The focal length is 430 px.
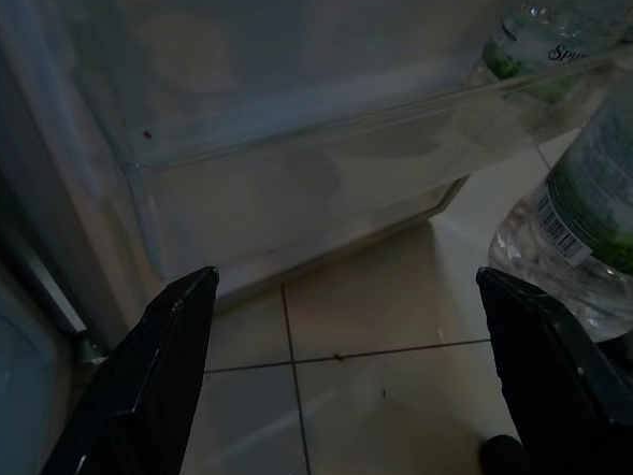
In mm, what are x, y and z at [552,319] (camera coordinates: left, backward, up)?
(-43, -78, -15)

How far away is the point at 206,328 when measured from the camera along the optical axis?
0.327ft

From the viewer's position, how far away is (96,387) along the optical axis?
0.067 meters

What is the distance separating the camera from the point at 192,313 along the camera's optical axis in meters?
0.090

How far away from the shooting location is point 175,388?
0.258ft

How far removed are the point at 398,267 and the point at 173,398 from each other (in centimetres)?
78.8

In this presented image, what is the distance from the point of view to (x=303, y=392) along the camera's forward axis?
70.3 centimetres

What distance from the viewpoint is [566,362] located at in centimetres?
7.2

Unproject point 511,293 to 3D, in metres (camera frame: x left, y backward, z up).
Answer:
(-0.041, -0.091, -0.012)

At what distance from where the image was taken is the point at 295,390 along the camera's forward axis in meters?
0.700

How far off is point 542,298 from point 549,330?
1.1cm

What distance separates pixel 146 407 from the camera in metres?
0.066

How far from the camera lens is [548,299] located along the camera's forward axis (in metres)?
0.086

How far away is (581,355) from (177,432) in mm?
71

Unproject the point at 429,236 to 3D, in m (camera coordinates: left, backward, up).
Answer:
(-0.228, -0.872, 0.001)
